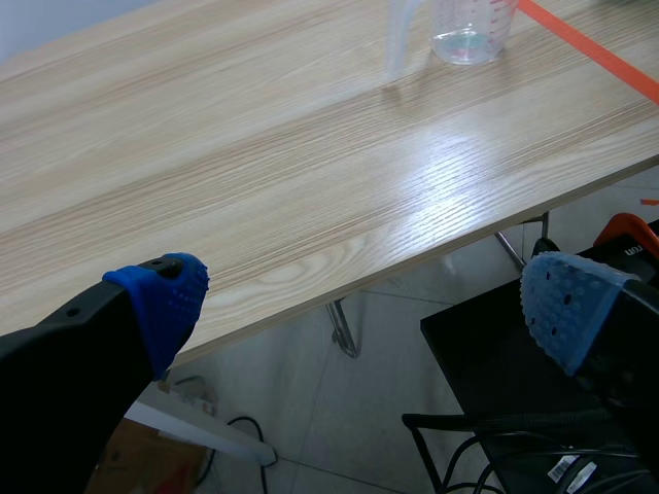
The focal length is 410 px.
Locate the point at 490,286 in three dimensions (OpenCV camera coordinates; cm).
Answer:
(41.2, 8.2, 104.8)

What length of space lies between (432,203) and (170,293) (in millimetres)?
269

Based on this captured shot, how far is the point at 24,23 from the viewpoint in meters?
0.64

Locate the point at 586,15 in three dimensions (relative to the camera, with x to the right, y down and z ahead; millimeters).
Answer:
(264, -248, 415)

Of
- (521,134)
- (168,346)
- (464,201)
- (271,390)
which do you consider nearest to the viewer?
(168,346)

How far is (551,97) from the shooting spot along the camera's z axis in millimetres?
368

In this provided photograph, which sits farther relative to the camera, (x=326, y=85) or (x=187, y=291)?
(x=326, y=85)

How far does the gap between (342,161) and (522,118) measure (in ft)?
0.54

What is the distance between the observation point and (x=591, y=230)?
1.07 metres

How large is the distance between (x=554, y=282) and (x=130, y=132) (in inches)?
18.80

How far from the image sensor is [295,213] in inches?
13.70

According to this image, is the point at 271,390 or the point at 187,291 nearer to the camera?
the point at 187,291

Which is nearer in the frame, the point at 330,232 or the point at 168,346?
the point at 168,346

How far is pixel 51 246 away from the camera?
1.242 ft

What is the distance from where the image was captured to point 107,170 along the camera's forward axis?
425 mm

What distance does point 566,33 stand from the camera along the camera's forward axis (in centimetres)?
40.7

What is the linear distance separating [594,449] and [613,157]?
0.27 meters

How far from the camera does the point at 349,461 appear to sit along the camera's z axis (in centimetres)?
89.5

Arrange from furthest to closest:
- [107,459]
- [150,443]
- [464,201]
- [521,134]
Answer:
[150,443]
[107,459]
[521,134]
[464,201]

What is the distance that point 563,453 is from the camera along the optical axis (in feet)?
1.27

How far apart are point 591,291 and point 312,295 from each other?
227 mm

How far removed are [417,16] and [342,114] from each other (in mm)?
180

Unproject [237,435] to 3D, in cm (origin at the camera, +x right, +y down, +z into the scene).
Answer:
(-17.0, 32.5, 72.2)
